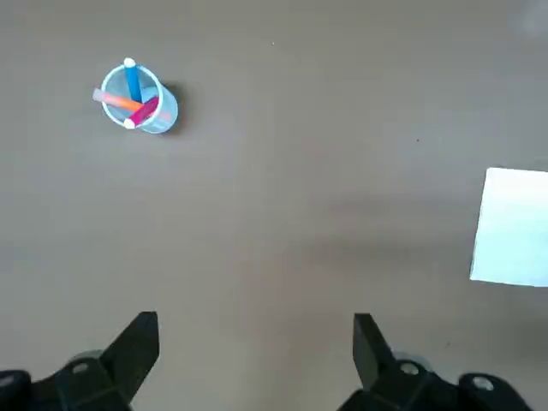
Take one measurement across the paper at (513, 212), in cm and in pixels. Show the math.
Physical size ≈ 21.5 cm
Endpoints: (508, 284), (517, 169)
Size in pixels = √((517 − 508)² + (284 − 169)²) = 115 px
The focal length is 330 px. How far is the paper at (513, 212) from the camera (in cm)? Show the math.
Distance from the camera = focal length × physical size / size in pixels = 330 × 21.5 / 115 = 61.7 cm
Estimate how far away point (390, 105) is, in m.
0.58
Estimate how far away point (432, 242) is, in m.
0.61
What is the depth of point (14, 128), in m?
0.58
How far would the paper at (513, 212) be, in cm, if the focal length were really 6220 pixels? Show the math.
Distance from the camera = focal length × physical size / size in pixels = 6220 × 21.5 / 115 = 1162.9 cm
